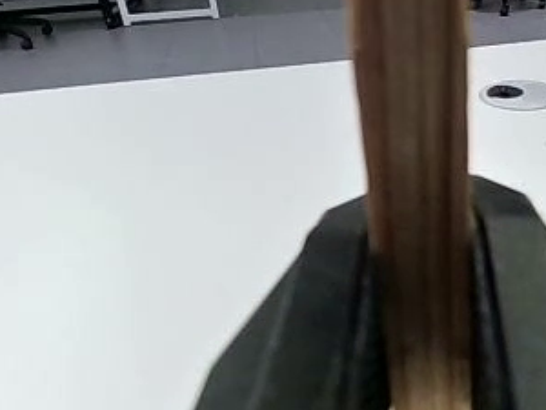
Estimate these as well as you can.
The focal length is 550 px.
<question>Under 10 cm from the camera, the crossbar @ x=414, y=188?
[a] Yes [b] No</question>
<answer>[a]</answer>
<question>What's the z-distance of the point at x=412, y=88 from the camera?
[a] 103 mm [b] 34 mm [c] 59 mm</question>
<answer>[c]</answer>
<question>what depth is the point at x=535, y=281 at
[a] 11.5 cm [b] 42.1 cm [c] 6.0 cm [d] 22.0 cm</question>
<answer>[c]</answer>
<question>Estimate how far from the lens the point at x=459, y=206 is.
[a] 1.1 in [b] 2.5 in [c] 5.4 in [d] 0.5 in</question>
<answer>[b]</answer>
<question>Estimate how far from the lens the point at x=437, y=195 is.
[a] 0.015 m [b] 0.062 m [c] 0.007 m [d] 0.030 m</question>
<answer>[b]</answer>
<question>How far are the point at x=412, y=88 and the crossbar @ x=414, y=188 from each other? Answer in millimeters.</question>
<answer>12 mm</answer>
